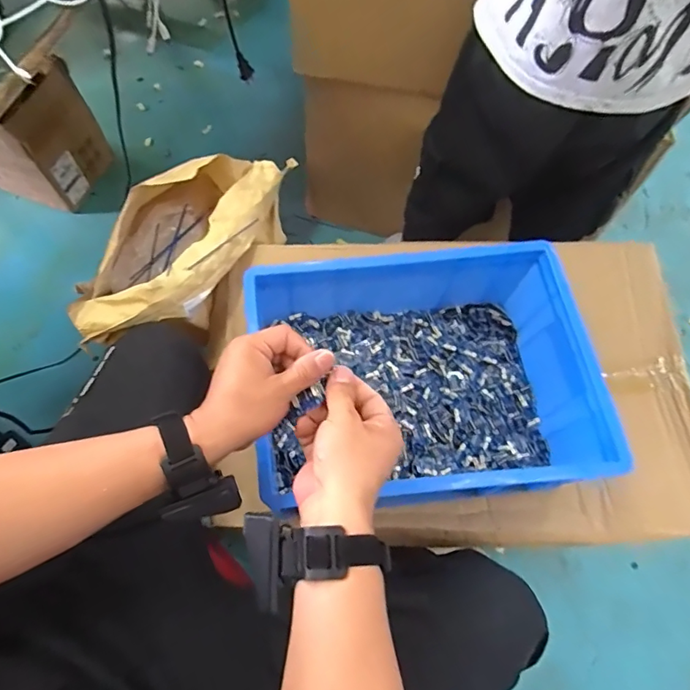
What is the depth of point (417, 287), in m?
0.556
